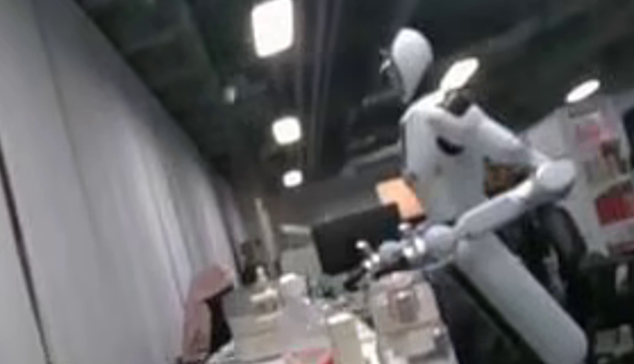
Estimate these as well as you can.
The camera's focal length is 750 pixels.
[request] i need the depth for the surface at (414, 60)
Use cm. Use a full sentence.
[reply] The surface at (414, 60) is at a depth of 246.7 centimetres.
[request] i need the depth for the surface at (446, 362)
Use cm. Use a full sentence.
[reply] The surface at (446, 362) is at a depth of 66.8 centimetres.
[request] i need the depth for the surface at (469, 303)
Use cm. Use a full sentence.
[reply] The surface at (469, 303) is at a depth of 246.5 centimetres.
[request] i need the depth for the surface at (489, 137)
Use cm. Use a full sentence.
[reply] The surface at (489, 137) is at a depth of 224.4 centimetres.
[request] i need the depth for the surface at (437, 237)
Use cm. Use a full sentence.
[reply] The surface at (437, 237) is at a depth of 208.3 centimetres.
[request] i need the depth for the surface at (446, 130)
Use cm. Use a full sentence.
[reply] The surface at (446, 130) is at a depth of 225.6 centimetres.
